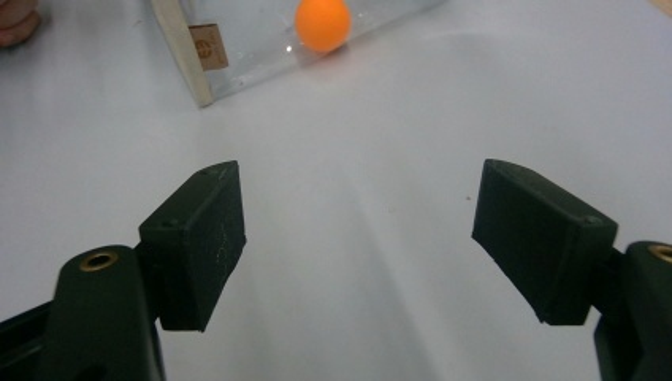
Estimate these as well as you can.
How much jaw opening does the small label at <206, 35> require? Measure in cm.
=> Around 1.7 cm.
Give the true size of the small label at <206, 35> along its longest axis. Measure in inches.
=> Around 1.2 in.
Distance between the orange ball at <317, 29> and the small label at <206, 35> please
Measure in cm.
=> Around 7.4 cm.
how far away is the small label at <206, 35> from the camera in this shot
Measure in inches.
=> Around 8.4 in.
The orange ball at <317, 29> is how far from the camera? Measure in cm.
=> Around 23.9 cm.
